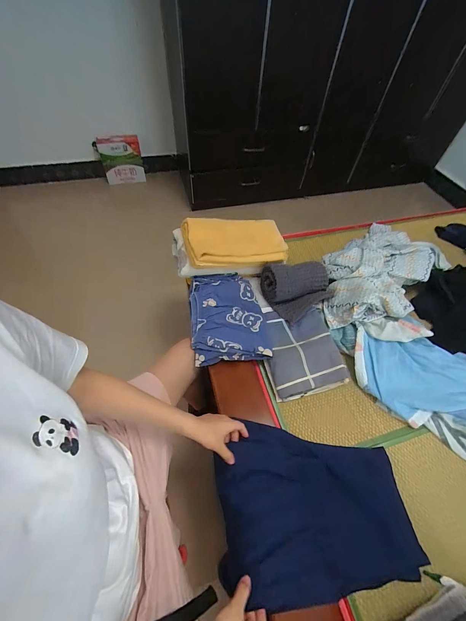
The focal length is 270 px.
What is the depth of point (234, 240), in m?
0.775
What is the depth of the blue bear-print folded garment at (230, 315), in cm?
75.2
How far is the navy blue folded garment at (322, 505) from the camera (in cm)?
54.2
